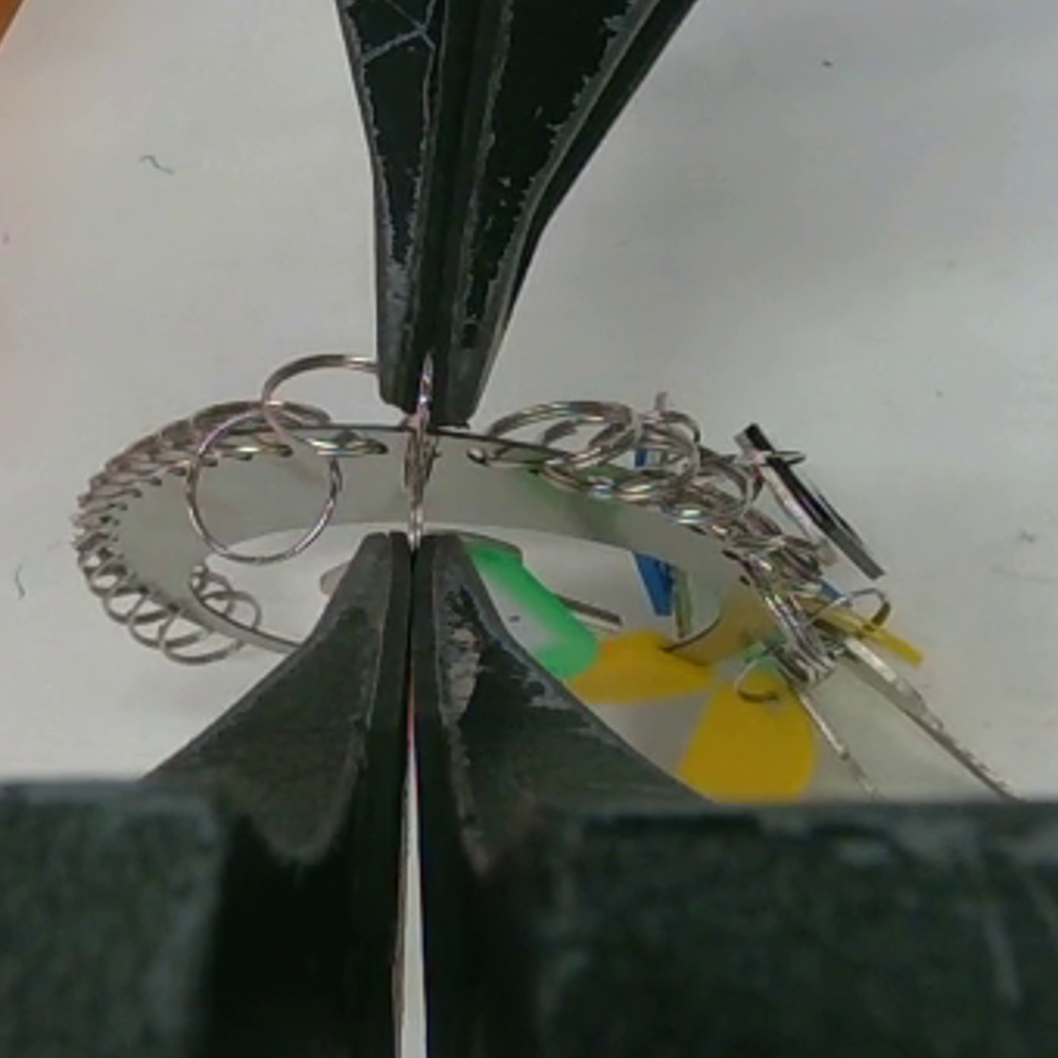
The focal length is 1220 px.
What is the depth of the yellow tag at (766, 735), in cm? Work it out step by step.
True size ≈ 2.1 cm
Endpoints: (695, 735), (813, 735)
Apparent size = 813 − 695 = 118 px
Depth = focal length × true size ÷ apparent size = 1220 × 2.1 ÷ 118 = 21.7 cm
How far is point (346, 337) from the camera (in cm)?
31.2
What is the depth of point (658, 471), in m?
0.159
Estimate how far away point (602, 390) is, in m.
0.274
